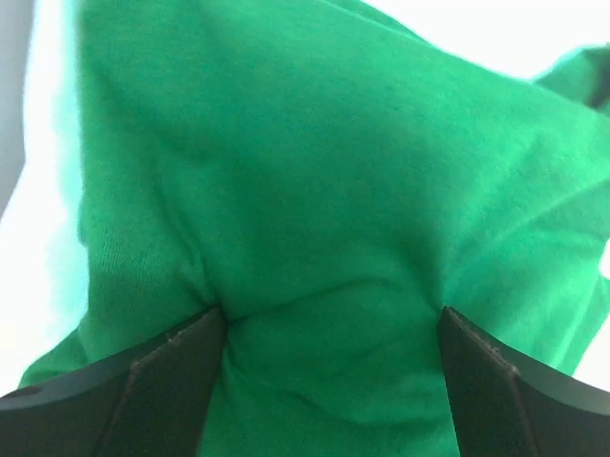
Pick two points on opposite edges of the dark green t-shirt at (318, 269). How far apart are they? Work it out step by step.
Physical size: about 19.1 cm
Endpoints: (78, 232), (607, 315)
Size in pixels = sqrt((607 - 78)^2 + (315 - 232)^2) = 535 px
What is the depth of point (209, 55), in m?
0.122
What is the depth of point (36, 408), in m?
0.061
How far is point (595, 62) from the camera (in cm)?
15.3
